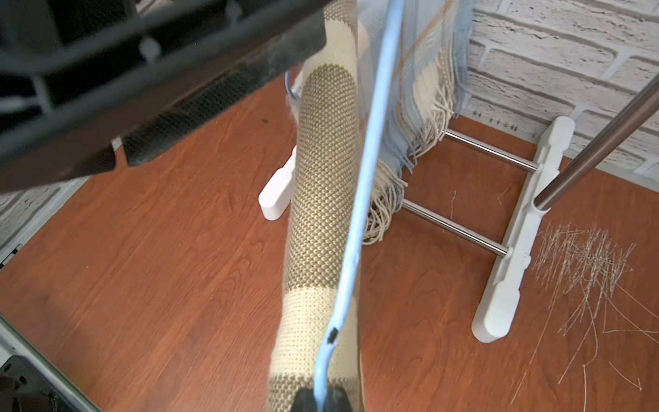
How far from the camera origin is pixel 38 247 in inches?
21.62

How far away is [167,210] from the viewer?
57.2 cm

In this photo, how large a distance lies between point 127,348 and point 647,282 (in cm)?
78.1

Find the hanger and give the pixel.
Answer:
(369,154)

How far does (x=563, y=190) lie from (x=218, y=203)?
0.53 m

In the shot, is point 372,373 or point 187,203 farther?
point 187,203

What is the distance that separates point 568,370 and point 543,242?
17.5cm

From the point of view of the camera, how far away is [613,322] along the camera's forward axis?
45.2 cm

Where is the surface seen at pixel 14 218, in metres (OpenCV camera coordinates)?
(-0.578, 0.023, 0.573)

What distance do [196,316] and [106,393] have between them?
0.15 metres

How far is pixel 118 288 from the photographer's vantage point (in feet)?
1.67

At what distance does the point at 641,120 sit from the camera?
1.052 feet

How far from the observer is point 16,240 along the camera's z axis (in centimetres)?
56.8

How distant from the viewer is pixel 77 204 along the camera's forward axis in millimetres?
586

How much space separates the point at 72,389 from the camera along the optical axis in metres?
0.43

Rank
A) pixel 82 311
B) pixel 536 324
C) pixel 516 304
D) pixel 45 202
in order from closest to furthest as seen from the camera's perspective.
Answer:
1. pixel 516 304
2. pixel 536 324
3. pixel 82 311
4. pixel 45 202

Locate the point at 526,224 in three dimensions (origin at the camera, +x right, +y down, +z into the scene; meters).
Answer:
(0.292, 0.027, 0.480)

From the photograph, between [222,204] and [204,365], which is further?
[222,204]
